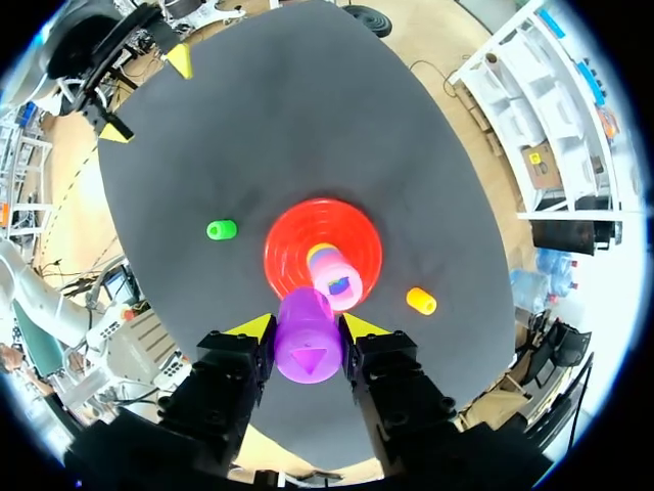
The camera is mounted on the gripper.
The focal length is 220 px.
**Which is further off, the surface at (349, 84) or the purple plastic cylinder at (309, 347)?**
The surface at (349, 84).

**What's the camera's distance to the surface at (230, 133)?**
11.9 inches.

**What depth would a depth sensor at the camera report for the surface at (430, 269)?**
12.9 inches.

